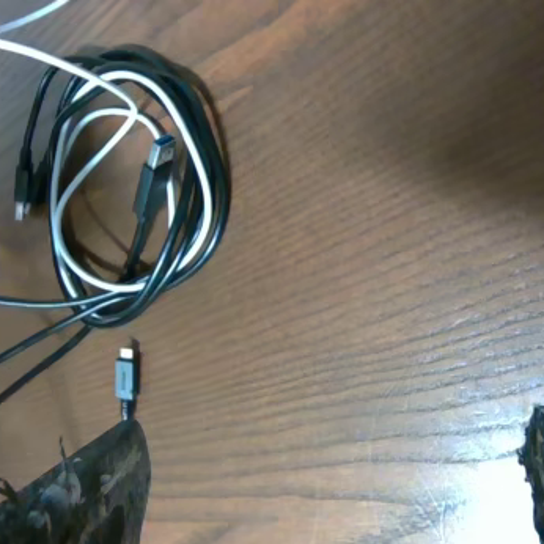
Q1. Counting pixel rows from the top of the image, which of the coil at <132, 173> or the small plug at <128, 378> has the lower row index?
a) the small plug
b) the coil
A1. b)

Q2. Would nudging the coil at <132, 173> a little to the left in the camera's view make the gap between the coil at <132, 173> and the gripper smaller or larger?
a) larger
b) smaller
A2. a)

